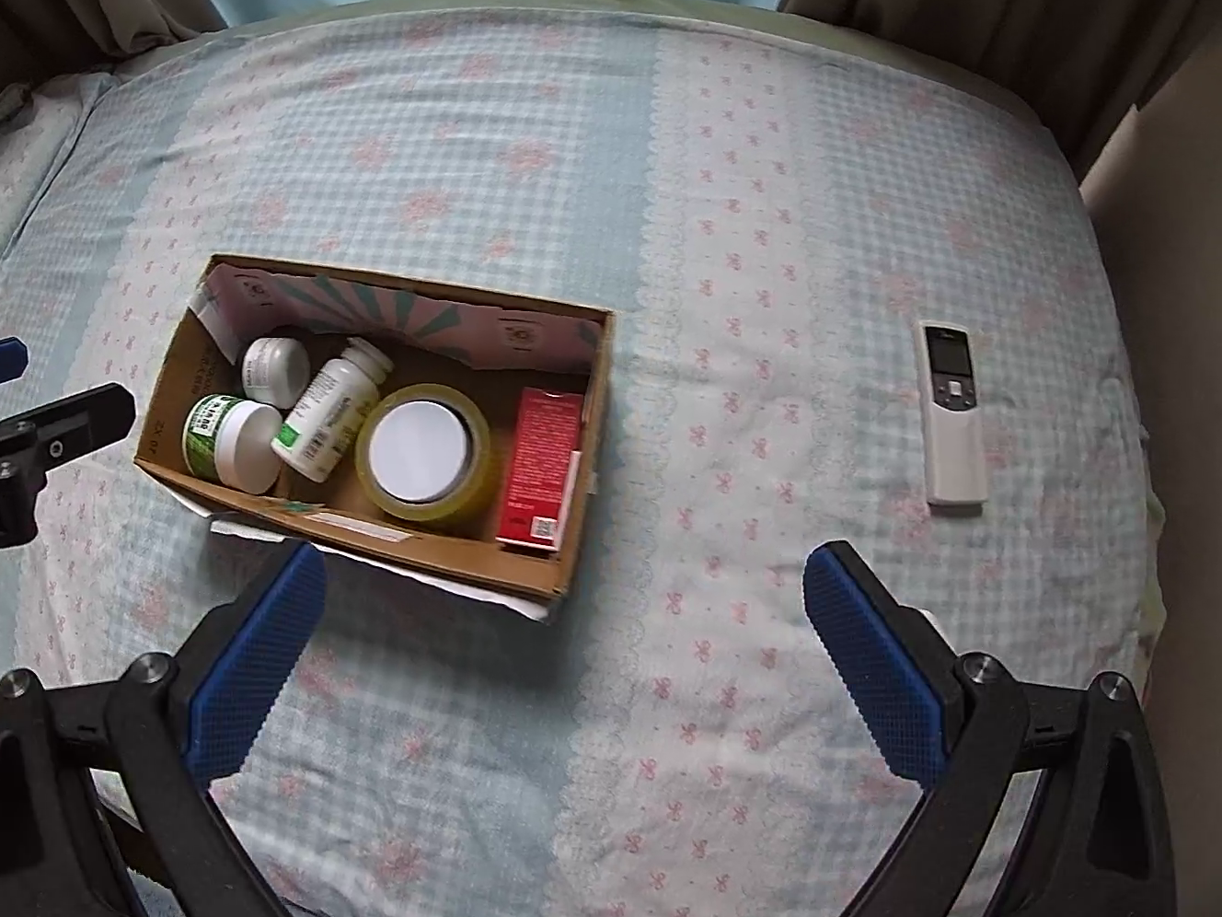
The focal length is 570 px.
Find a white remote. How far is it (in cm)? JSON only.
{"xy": [941, 348], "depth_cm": 39.1}
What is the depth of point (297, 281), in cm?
36.8
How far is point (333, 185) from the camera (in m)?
0.508
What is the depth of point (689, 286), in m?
0.440
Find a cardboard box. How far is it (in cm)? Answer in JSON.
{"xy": [517, 343], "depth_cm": 38.4}
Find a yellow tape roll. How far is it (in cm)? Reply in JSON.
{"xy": [425, 456], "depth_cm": 36.4}
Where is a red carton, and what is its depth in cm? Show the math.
Position in the image: (548, 423)
Opposite edges: (529, 547), (555, 393)
Span in the image = √((555 - 529)² + (547 - 393)²) = 156 px
True span ≈ 10.1 cm
Distance from the camera = focal length × true span / span in the image = 570 × 10.1 / 156 = 36.9 cm
